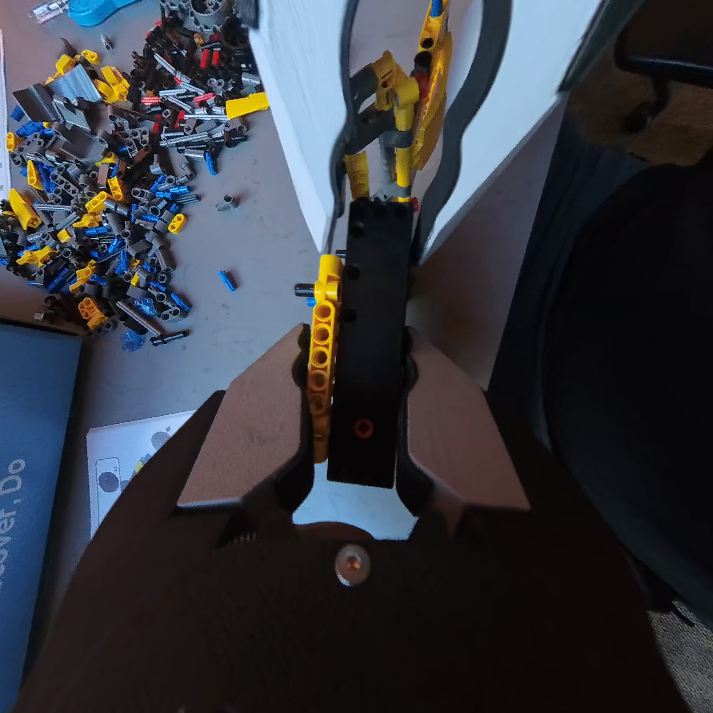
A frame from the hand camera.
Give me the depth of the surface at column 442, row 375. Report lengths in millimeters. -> 99 mm.
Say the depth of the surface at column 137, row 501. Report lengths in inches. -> 2.5 in.
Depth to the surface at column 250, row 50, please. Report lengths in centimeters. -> 21.9 cm.
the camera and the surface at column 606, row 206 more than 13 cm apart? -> Yes.
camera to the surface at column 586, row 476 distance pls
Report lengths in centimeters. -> 22.7 cm.
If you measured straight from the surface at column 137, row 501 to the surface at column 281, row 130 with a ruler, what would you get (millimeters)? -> 103 mm.
